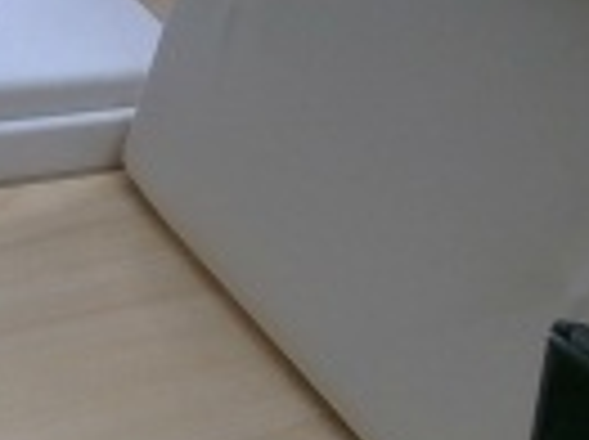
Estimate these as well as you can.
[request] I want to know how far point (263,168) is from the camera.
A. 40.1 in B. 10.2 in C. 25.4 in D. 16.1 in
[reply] B.
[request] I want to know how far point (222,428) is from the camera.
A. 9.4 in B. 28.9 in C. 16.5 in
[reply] A.
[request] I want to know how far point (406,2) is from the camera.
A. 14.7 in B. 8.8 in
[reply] B.
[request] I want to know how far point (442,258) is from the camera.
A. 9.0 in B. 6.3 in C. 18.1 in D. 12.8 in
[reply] A.
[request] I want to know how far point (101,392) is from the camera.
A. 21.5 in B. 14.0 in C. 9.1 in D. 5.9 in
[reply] C.
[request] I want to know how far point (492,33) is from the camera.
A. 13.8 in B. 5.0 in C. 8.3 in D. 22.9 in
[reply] C.
